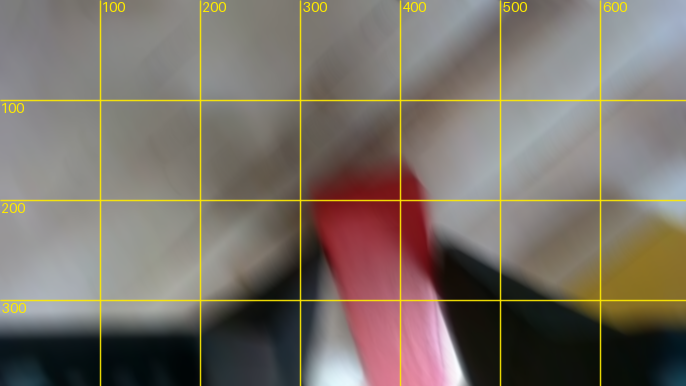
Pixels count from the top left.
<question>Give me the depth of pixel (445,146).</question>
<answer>10 centimeters.</answer>
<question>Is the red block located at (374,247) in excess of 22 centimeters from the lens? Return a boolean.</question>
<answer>False</answer>
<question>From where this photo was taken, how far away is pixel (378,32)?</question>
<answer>8 centimeters.</answer>
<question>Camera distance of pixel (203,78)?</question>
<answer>8 centimeters.</answer>
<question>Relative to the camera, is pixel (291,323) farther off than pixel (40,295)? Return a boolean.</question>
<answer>False</answer>
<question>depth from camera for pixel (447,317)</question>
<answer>9 centimeters.</answer>
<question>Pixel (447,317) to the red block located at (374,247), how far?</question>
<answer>3 centimeters.</answer>
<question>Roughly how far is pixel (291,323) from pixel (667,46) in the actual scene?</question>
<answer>12 centimeters.</answer>
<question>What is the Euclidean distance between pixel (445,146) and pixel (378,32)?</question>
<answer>3 centimeters.</answer>
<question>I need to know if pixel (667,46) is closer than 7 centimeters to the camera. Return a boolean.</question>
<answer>False</answer>
